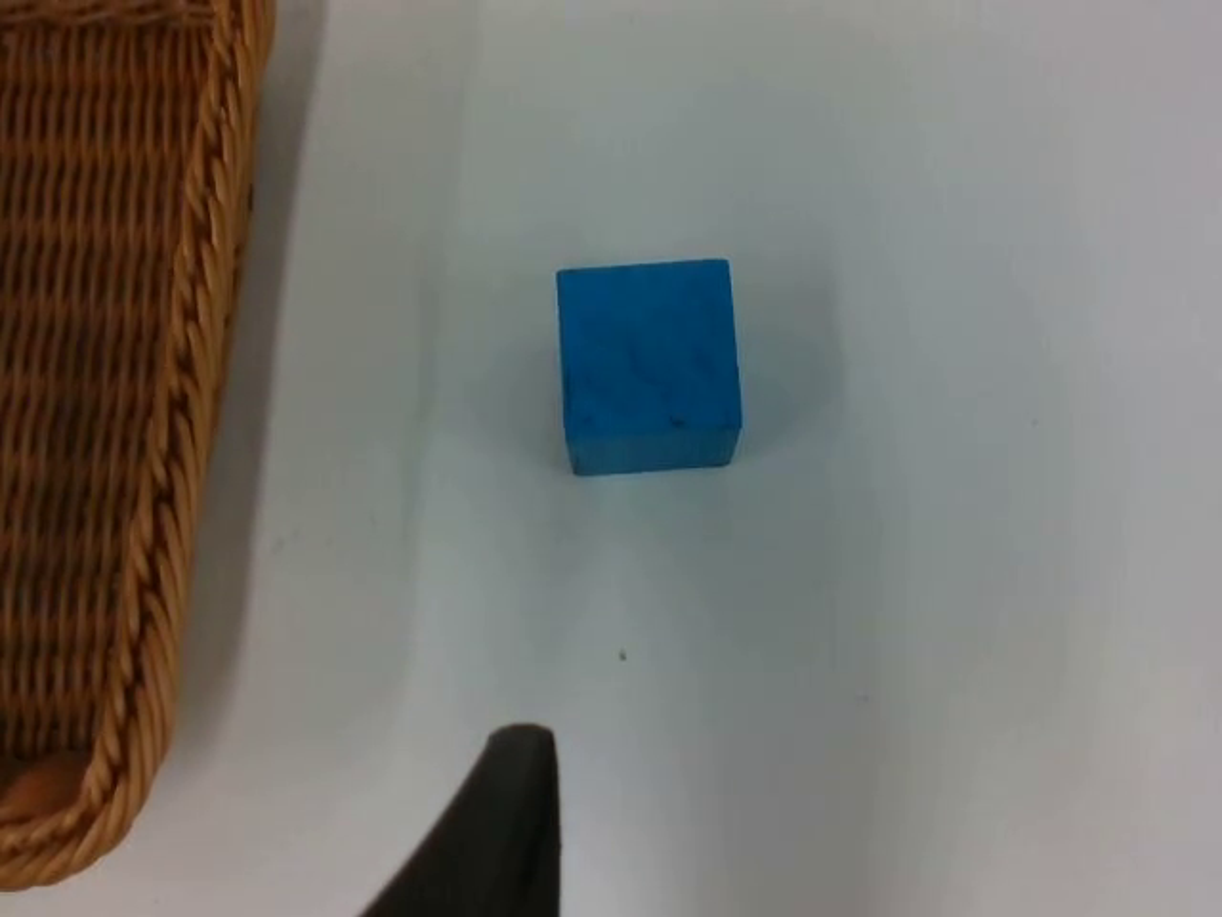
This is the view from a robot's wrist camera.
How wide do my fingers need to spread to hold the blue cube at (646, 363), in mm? 49
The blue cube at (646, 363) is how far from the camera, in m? 0.320
